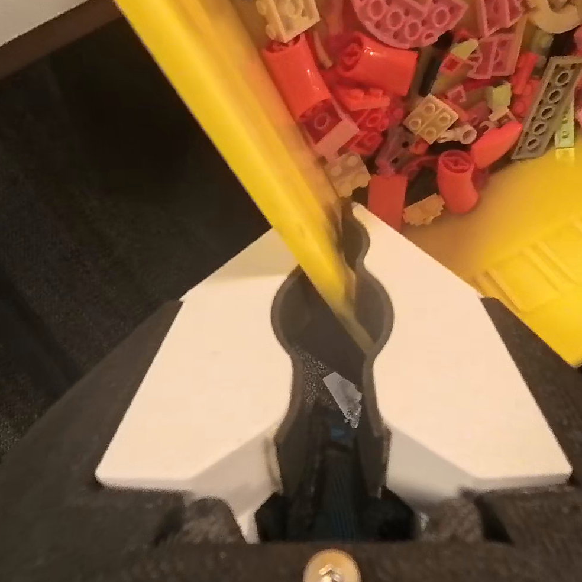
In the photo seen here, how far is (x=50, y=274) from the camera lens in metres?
0.902

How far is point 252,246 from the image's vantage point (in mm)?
113

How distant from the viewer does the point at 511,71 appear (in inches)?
7.30

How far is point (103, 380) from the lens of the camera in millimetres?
82

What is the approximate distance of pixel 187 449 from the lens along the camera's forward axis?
71mm

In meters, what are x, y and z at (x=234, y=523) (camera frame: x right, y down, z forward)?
(-0.006, 0.028, 0.062)

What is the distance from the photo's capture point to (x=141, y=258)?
2.956 feet

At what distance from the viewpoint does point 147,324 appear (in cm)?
9.3

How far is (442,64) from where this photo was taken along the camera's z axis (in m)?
0.178

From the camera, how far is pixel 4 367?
0.970 m
